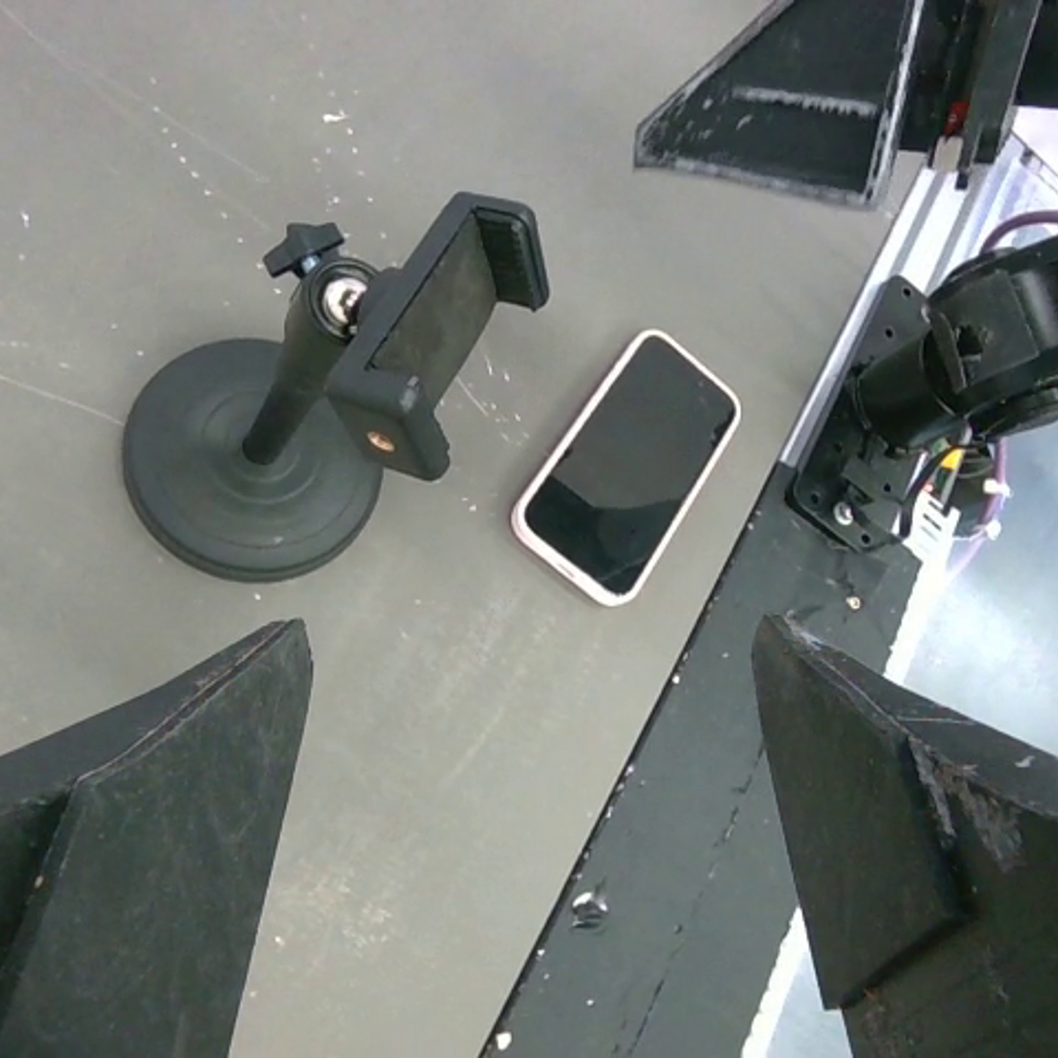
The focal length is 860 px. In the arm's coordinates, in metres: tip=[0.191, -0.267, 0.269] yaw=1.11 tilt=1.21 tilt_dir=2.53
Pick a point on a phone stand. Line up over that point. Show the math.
Phone stand: pixel (254, 474)
Where the gripper would land: (326, 739)
Offset right in the image ~ -0.042 m
Offset up in the image ~ 0.110 m
Image right, in the arm's axes = (cos(yaw), sin(yaw)) = (cos(1.11), sin(1.11)) = (0.445, 0.896)
Image up, in the arm's axes = (-sin(yaw), cos(yaw)) = (-0.896, 0.445)
Move = offset right * image right + offset up * image up = -0.042 * (0.445, 0.896) + 0.110 * (-0.896, 0.445) = (-0.117, 0.011) m
Goal = tip + move = (0.191, -0.267) + (-0.117, 0.011) = (0.074, -0.256) m
Distance to move = sqrt((-0.117)**2 + 0.011**2) = 0.118 m
Lined up already (within 0.02 m)? 0.118 >= 0.02, so no
